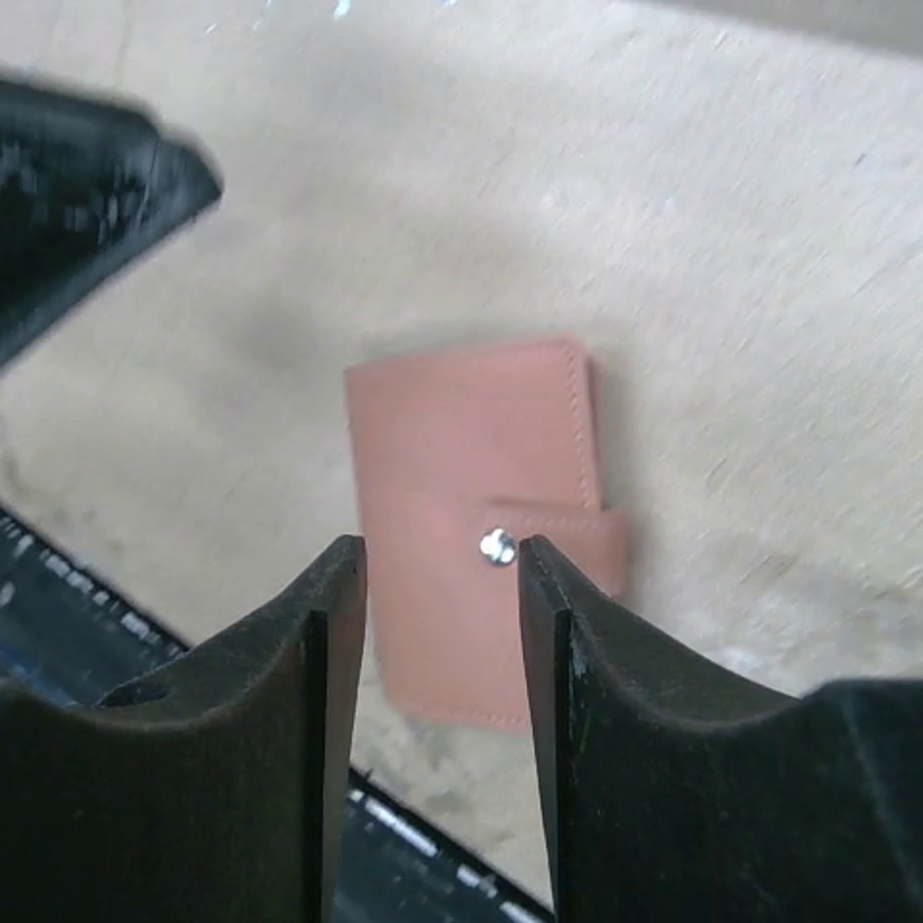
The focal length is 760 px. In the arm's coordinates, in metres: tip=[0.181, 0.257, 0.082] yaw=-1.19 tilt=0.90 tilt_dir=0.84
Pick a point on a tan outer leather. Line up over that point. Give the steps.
Tan outer leather: pixel (475, 441)
Spot straight below the gripper: (538, 514)
Error right in the image ≈ -0.019 m
Error up in the image ≈ 0.018 m
Image right, in the arm's axes = (cos(yaw), sin(yaw)) = (cos(-1.19), sin(-1.19)) = (0.372, -0.928)
Image up, in the arm's axes = (-sin(yaw), cos(yaw)) = (0.928, 0.372)
Move = error right * image right + error up * image up = -0.019 * (0.372, -0.928) + 0.018 * (0.928, 0.372) = (0.010, 0.024) m
Goal = tip + move = (0.181, 0.257) + (0.010, 0.024) = (0.191, 0.281) m
Length of the move = sqrt(0.010^2 + 0.024^2) = 0.026 m
Lined up to begin with (within 0.02 m)? 0.026 >= 0.02, so no
